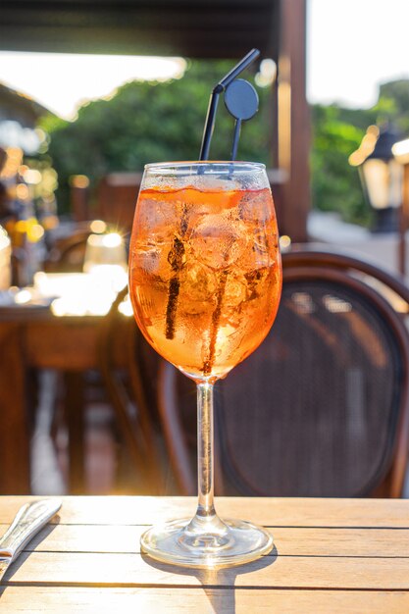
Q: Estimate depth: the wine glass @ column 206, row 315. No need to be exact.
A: Depth: 0.72 m.
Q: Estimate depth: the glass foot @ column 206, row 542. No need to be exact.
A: Depth: 0.73 m.
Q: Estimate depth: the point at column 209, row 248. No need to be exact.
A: Depth: 0.72 m.
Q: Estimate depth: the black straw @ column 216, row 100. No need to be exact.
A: Depth: 0.75 m.
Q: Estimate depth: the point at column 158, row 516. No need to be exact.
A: Depth: 0.77 m.
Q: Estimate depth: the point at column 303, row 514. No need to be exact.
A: Depth: 0.77 m.
